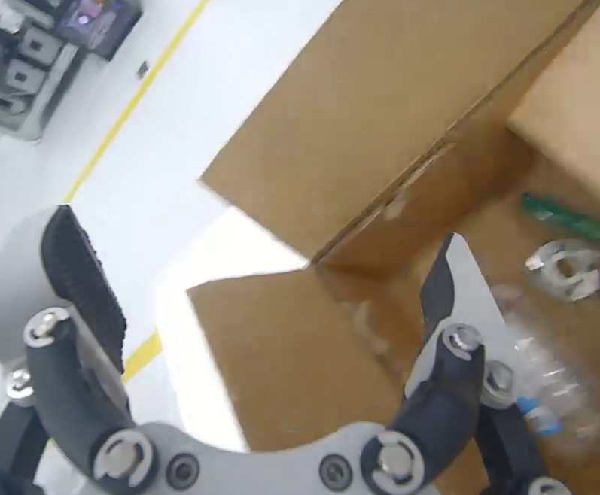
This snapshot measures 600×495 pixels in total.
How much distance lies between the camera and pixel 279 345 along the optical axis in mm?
242

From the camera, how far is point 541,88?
0.265m

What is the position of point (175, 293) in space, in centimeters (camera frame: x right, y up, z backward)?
(-23.2, -8.7, -66.4)

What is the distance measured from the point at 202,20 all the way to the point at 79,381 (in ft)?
7.352

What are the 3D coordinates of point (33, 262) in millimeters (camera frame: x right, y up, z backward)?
(-61, -4, -76)

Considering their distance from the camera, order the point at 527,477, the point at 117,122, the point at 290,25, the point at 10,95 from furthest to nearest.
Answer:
the point at 10,95 → the point at 117,122 → the point at 290,25 → the point at 527,477

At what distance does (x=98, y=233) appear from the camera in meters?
2.072

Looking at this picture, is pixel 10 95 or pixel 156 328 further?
pixel 10 95

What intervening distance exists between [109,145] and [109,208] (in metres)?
0.468

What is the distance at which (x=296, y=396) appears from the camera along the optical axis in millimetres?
226

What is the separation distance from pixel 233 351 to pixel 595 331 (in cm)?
32.2

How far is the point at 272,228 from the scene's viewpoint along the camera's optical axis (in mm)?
302

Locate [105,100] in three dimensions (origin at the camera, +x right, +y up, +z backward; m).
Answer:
(-1.380, 1.041, -2.339)

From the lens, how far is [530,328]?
0.365m

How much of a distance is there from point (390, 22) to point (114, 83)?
2678 millimetres

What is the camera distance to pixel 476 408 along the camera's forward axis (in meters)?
0.078

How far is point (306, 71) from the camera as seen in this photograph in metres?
0.235

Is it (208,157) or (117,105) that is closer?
(208,157)

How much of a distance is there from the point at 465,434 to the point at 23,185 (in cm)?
390.7

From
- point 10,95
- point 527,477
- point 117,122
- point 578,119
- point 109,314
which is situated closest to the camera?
point 527,477

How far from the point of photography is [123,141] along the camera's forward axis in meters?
2.090

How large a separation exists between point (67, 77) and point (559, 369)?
12.360ft

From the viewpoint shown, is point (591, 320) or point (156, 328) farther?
point (156, 328)
